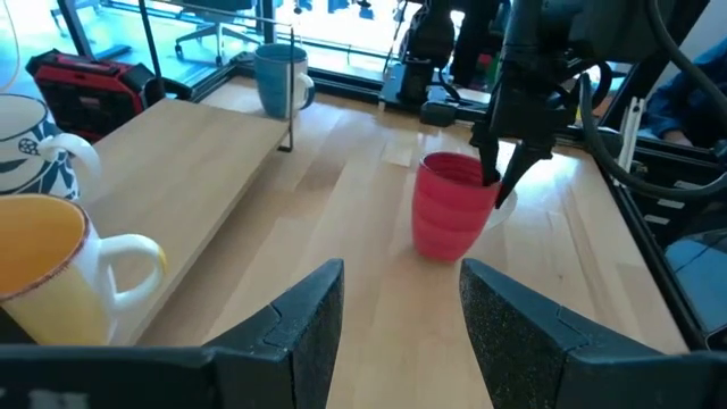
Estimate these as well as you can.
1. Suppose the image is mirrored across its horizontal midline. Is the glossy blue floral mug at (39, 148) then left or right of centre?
left
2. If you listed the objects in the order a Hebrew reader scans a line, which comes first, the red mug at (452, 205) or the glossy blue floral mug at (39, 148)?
the red mug
